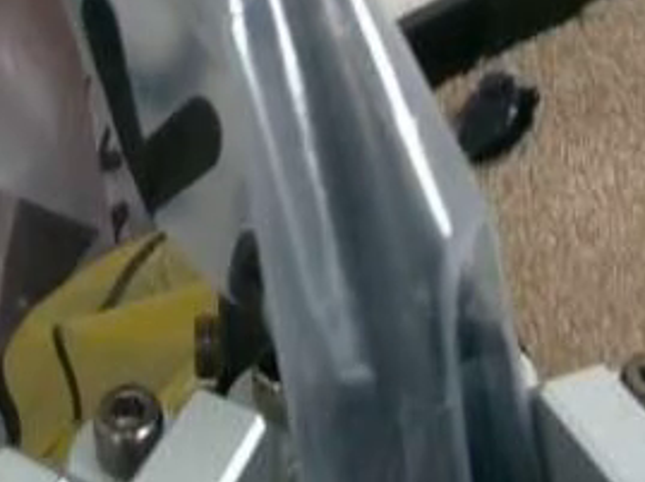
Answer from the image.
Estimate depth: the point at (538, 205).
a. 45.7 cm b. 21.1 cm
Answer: a.
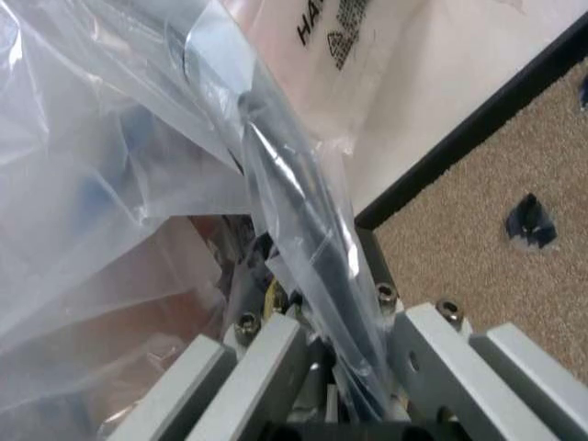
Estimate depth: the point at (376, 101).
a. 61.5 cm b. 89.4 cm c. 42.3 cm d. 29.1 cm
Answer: c.
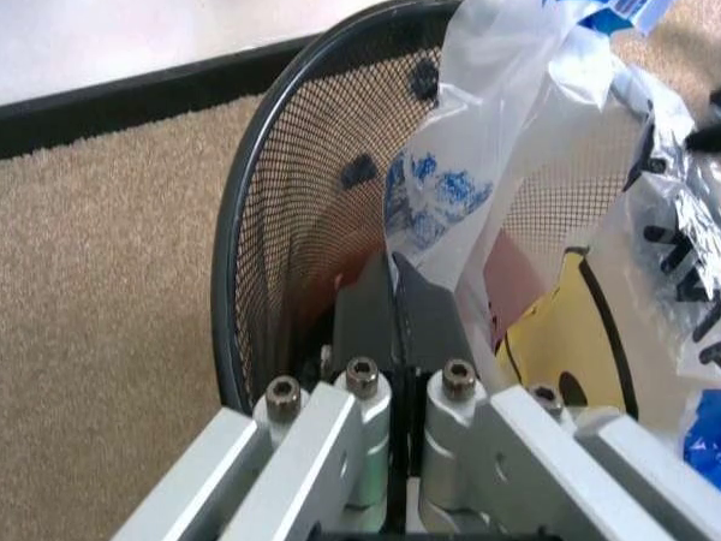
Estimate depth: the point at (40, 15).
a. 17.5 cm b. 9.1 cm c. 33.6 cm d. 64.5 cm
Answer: c.
